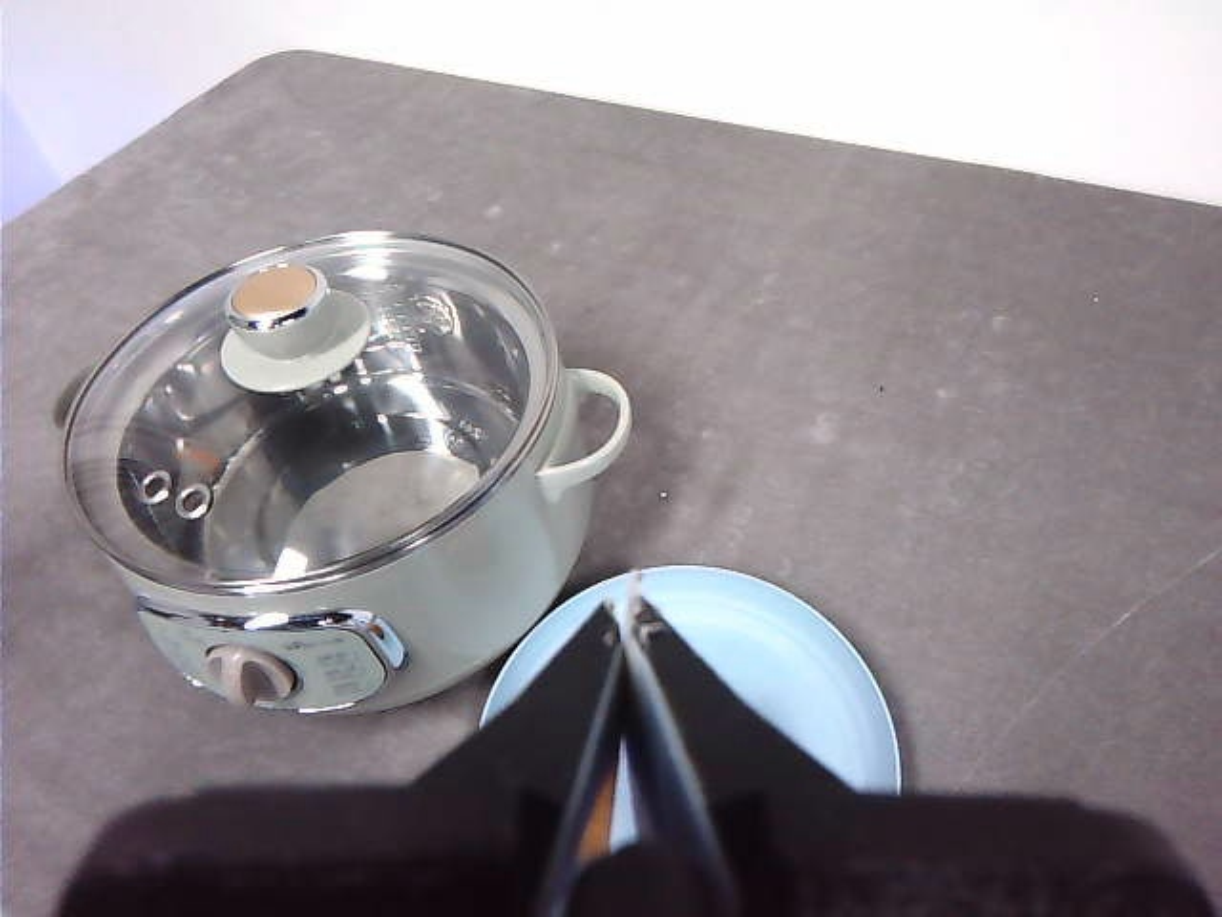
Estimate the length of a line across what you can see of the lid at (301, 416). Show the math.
Actual span ≈ 23.6 cm
Endpoints: (88, 523), (534, 300)
Span in the image = sqrt((534 - 88)^2 + (523 - 300)^2) = 499 px
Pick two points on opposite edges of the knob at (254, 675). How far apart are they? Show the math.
Actual span ≈ 3.9 cm
Endpoints: (210, 675), (294, 675)
Span in the image = 294 - 210 = 84 px
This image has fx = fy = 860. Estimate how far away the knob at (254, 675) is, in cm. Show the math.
Distance = focal length * actual span / span in the image = 860 * 3.9 / 84 = 39.9 cm
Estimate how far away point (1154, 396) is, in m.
0.551
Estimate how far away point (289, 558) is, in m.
0.509
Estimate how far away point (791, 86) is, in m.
0.771
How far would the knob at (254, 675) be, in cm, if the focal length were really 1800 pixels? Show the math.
Distance = focal length * actual span / span in the image = 1800 * 3.9 / 84 = 83.6 cm
